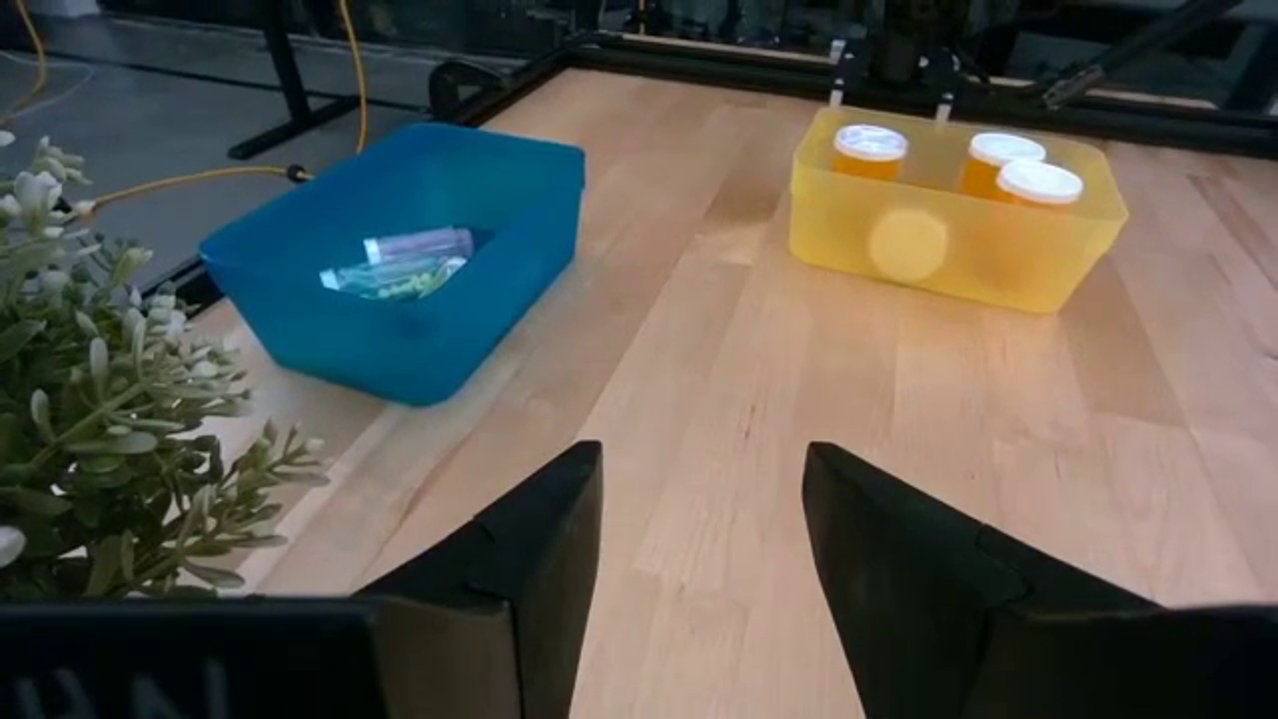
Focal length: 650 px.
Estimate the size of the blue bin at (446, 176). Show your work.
Real size ≈ 19.9 cm
Edges: (267, 349), (584, 176)
Size in pixels = sqrt((584 - 267)^2 + (349 - 176)^2) = 361 px
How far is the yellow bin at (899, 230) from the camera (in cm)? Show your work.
Real size ≈ 18.0 cm
Edges: (793, 174), (1115, 238)
Size in pixels = sqrt((1115 - 793)^2 + (238 - 174)^2) = 328 px
Depth = focal length * real size / size in pixels = 650 * 18.0 / 328 = 35.7 cm
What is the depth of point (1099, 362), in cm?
35.9
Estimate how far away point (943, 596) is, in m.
0.066
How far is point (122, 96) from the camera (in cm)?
315.2
